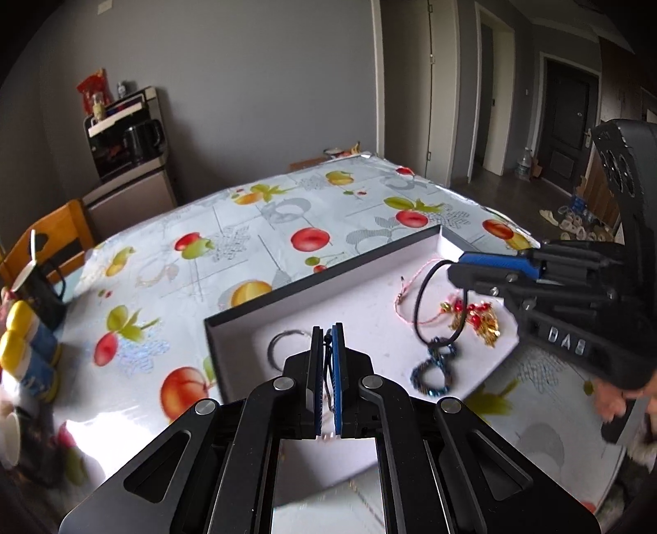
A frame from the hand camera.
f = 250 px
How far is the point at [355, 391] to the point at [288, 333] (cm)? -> 17.3
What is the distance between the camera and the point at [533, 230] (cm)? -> 161.5
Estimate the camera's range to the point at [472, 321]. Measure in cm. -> 22.1
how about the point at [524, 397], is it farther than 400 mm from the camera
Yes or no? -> No.
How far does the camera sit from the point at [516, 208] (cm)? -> 189.5
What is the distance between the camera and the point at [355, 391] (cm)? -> 7.6
